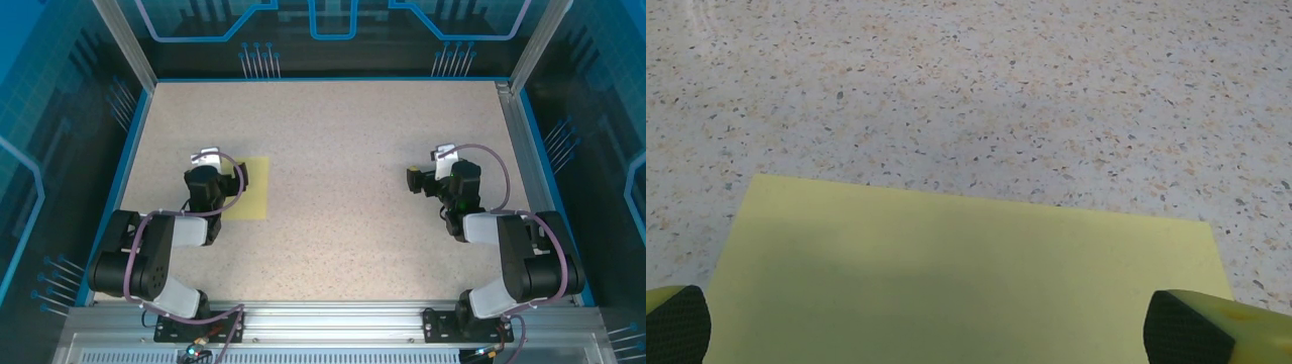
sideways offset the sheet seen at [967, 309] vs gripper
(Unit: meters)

0.015 to the right

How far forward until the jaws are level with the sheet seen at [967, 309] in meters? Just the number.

0.053

